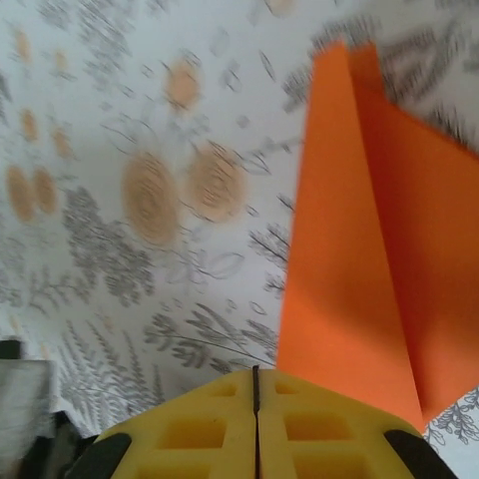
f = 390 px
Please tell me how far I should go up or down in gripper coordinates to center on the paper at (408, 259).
Up 0.026 m
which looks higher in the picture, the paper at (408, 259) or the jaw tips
The paper at (408, 259)
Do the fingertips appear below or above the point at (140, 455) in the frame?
Above
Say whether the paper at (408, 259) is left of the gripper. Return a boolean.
False
